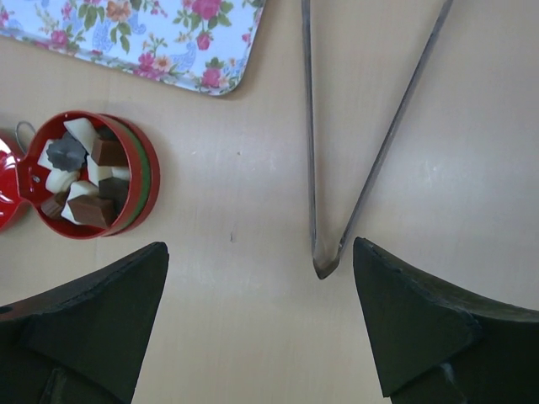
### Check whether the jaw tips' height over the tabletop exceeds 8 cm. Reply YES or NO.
YES

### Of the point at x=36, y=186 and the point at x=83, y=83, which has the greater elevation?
the point at x=36, y=186

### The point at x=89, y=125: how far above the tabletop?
3.6 cm

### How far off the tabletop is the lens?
26.4 cm

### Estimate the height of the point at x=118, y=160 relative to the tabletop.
3.0 cm

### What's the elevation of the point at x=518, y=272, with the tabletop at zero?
0.0 cm

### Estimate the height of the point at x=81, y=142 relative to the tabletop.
3.2 cm

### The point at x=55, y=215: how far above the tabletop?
3.2 cm

